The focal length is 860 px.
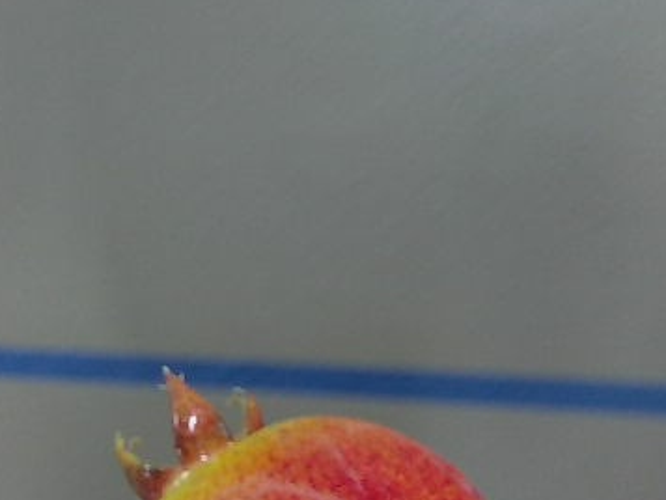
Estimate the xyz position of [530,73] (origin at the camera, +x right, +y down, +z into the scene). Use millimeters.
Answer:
(64, -58, 286)

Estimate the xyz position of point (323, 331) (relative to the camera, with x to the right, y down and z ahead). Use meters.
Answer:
(-0.003, 0.027, 0.289)

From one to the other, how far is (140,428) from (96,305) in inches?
1.76

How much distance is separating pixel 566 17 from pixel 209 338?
0.16 m

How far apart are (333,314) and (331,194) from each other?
0.04 meters

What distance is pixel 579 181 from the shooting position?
285 mm

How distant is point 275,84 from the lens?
11.42 inches

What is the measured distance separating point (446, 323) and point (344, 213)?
0.05m

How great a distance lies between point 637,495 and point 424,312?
8.6cm

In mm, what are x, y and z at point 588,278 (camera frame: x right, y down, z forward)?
(81, 9, 285)

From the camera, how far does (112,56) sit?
0.29 meters

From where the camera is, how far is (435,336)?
287 mm

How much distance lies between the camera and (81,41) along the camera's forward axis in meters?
0.29

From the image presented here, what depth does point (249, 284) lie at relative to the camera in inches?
11.42

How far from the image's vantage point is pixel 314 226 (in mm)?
289

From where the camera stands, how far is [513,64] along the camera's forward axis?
0.29m

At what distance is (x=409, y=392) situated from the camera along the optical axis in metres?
0.29

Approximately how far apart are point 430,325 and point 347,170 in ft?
0.19
